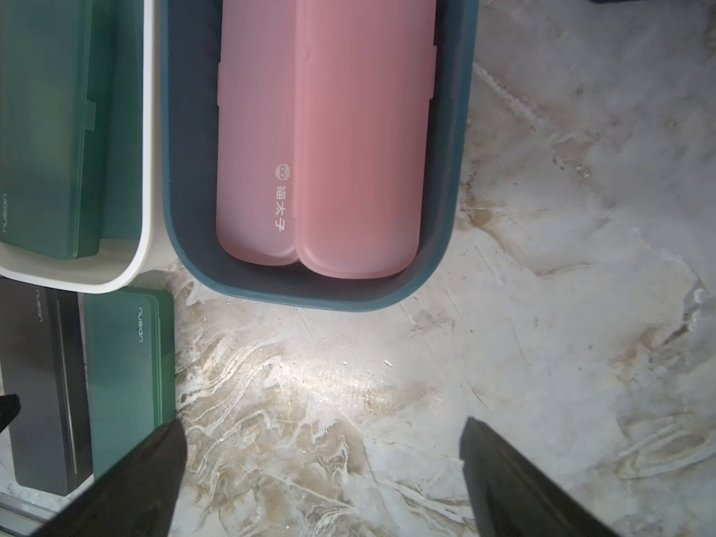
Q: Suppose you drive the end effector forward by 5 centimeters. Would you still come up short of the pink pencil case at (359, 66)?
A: yes
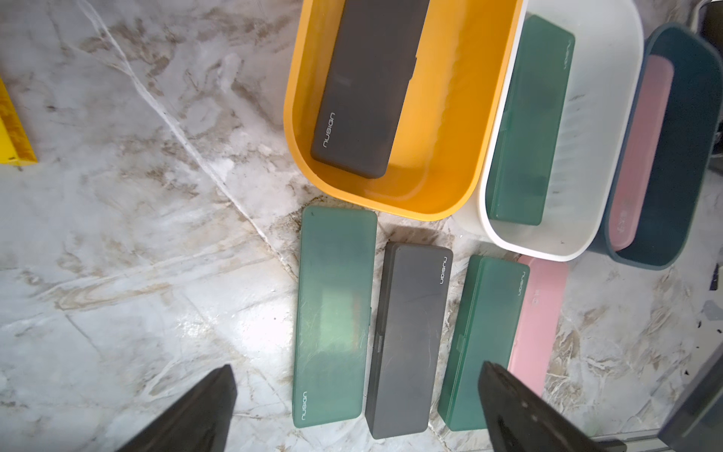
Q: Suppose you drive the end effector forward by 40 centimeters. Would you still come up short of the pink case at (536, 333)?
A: no
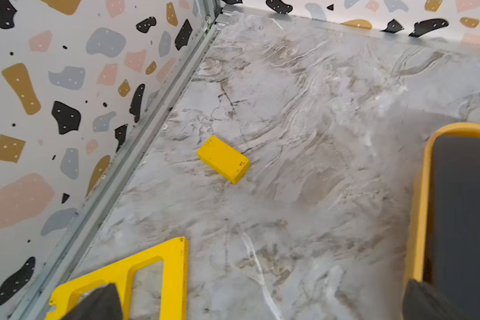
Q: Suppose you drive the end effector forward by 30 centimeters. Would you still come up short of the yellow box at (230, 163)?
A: no
